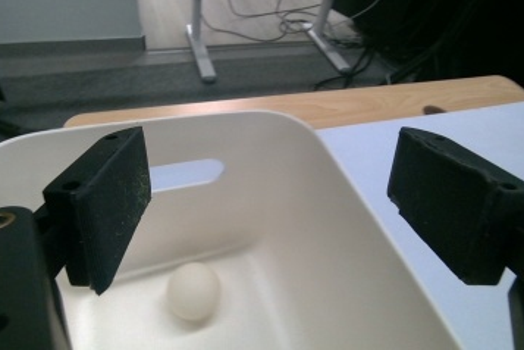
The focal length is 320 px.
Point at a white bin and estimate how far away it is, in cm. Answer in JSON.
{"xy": [269, 218], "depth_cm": 26.6}
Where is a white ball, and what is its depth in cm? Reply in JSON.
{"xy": [194, 287], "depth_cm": 24.4}
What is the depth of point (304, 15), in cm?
225.5
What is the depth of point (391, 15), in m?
1.728
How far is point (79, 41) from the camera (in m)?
1.554
